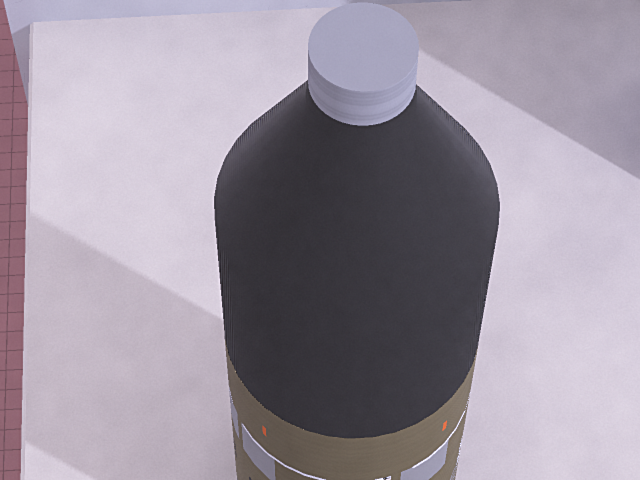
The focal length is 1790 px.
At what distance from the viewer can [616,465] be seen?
29.87 inches

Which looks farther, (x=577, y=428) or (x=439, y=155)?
(x=577, y=428)

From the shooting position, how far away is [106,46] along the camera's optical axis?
87.1cm

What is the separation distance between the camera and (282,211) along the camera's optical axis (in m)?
0.518

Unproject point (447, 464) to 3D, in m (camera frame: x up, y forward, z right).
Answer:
(-0.083, 0.660, 0.047)

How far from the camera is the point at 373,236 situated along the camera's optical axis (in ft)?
1.682

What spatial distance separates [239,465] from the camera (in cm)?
68.4

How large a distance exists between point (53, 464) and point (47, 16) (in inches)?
9.32

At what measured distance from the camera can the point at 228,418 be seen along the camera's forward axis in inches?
30.28

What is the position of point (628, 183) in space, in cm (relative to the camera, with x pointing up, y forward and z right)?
(2.6, 83.2, 14.3)

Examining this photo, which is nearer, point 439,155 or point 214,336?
point 439,155

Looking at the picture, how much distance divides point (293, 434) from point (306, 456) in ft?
0.047

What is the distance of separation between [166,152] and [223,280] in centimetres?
28.4

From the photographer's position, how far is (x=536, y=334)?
79.1cm

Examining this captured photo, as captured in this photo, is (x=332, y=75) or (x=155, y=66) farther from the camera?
(x=155, y=66)

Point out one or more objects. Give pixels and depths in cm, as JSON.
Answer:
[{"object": "bottle", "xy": [354, 266], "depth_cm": 51.8}]

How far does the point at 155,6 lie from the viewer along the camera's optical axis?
87.5 cm

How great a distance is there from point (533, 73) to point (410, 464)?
0.295 metres
